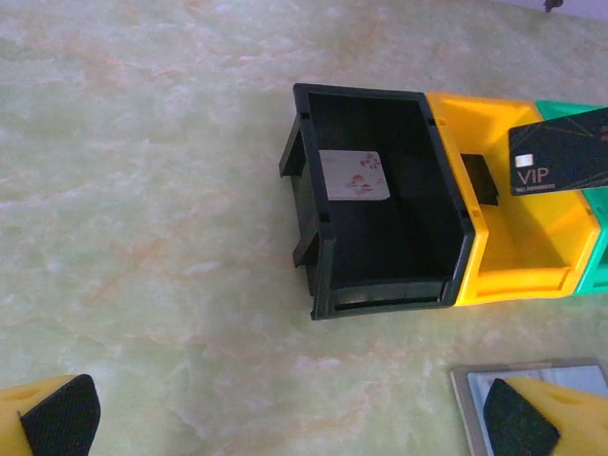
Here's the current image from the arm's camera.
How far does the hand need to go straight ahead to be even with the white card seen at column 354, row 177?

About 0.302 m.

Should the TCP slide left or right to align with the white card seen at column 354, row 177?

Right.

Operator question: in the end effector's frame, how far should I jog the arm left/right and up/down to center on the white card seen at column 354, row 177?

0.057 m to the right, then 0.058 m down.

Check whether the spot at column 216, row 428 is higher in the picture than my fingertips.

No.

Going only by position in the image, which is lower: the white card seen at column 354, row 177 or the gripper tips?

The gripper tips.

